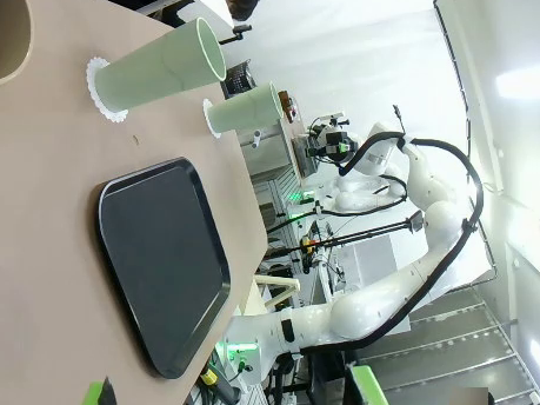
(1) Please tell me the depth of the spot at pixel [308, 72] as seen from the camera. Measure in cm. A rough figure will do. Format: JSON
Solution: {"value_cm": 302}
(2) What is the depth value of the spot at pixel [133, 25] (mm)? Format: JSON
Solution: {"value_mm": 674}
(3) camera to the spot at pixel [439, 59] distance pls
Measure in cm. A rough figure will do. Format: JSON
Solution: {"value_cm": 296}
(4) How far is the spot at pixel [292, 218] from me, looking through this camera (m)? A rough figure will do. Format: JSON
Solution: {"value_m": 2.49}
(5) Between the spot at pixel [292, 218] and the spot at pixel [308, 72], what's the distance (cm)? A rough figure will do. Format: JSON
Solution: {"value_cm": 118}
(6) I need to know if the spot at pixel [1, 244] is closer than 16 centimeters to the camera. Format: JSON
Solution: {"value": false}
